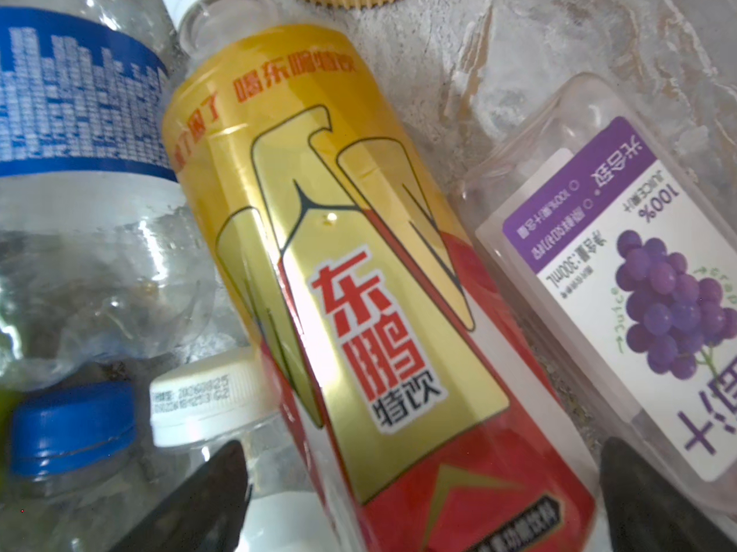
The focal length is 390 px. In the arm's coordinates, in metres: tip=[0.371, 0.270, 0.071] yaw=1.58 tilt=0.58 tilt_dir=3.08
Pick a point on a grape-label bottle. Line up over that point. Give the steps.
Grape-label bottle: pixel (684, 343)
Spot straight below the gripper: (418, 461)
Error right in the picture ~ 0.080 m
Error up in the picture ~ 0.023 m
Picture right, in the arm's axes = (cos(yaw), sin(yaw)) = (cos(1.58), sin(1.58)) = (-0.009, 1.000)
Picture up, in the arm's axes = (-sin(yaw), cos(yaw)) = (-1.000, -0.009)
Move = error right * picture right + error up * picture up = 0.080 * (-0.009, 1.000) + 0.023 * (-1.000, -0.009) = (-0.024, 0.080) m
New position = tip + move = (0.371, 0.270) + (-0.024, 0.080) = (0.347, 0.350) m
Length of the move = sqrt((-0.024)**2 + 0.080**2) = 0.084 m
Lined up to begin with (within 0.02 m)? 0.084 >= 0.02, so no
